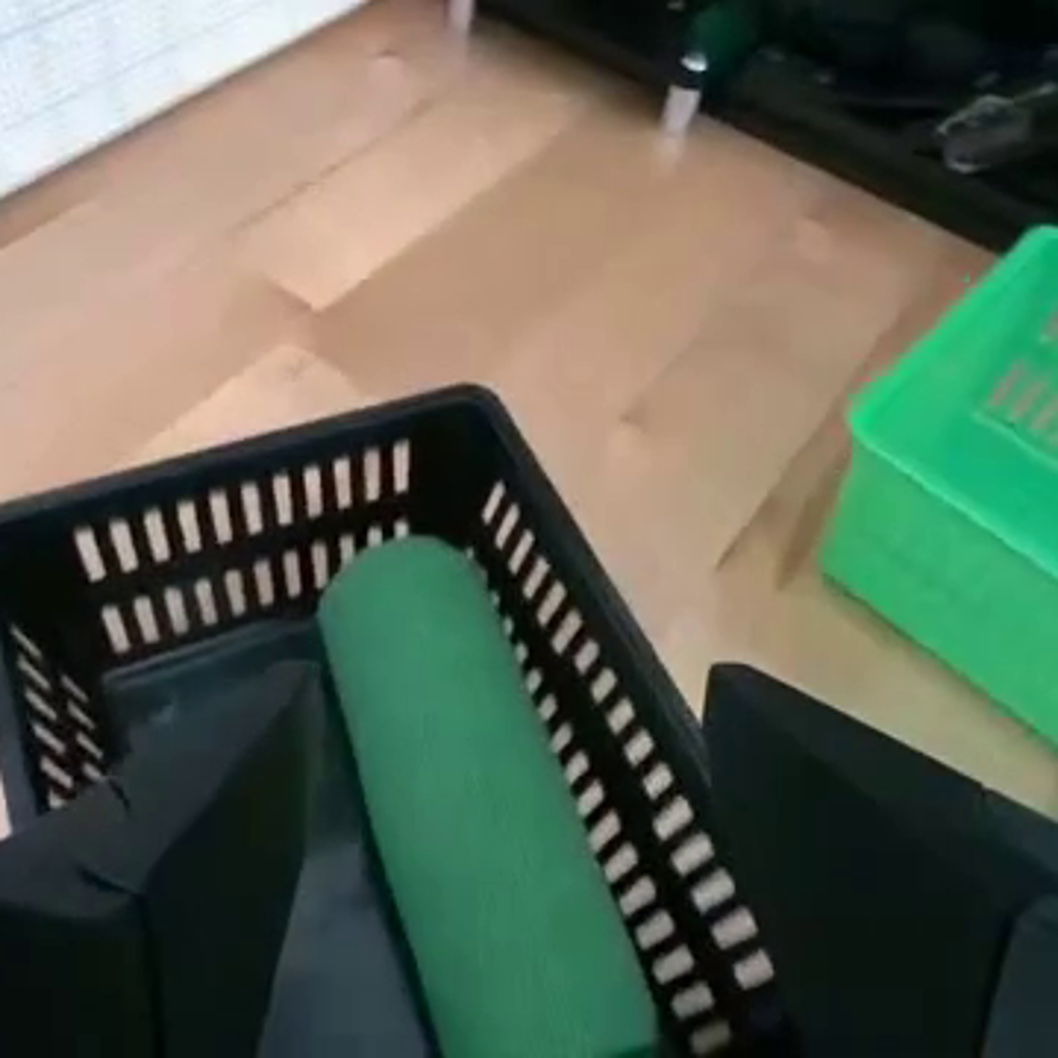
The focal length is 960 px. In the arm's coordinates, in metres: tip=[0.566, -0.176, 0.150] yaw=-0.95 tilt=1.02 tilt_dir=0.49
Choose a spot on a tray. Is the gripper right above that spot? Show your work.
Tray: pixel (98, 574)
Going straight down, the gripper lands at: (355, 946)
Gap right in the image ≈ -0.061 m
Gap up in the image ≈ 0.066 m
Image right, in the arm's axes = (cos(yaw), sin(yaw)) = (cos(-0.95), sin(-0.95)) = (0.582, -0.813)
Image up, in the arm's axes = (-sin(yaw), cos(yaw)) = (0.813, 0.582)
Move = gap right × image right + gap up × image up = -0.061 × (0.582, -0.813) + 0.066 × (0.813, 0.582) = (0.018, 0.088) m
Goal = tip + move = (0.566, -0.176) + (0.018, 0.088) = (0.584, -0.088) m
Distance to move = √(0.018² + 0.088²) = 0.090 m
Lined up (within 0.02 m)? 0.090 ≥ 0.02, so no
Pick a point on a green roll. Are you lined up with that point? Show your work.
Green roll: pixel (465, 800)
Going straight down, the gripper lands at: (355, 946)
Gap right in the image ≈ 0.017 m
Gap up in the image ≈ 0.020 m
Image right, in the arm's axes = (cos(yaw), sin(yaw)) = (cos(-0.95), sin(-0.95)) = (0.582, -0.813)
Image up, in the arm's axes = (-sin(yaw), cos(yaw)) = (0.813, 0.582)
Move = gap right × image right + gap up × image up = 0.017 × (0.582, -0.813) + 0.020 × (0.813, 0.582) = (0.026, -0.002) m
Goal = tip + move = (0.566, -0.176) + (0.026, -0.002) = (0.592, -0.178) m
Distance to move = √(0.026² + (-0.002)²) = 0.026 m
Lined up (within 0.02 m)? 0.026 ≥ 0.02, so no
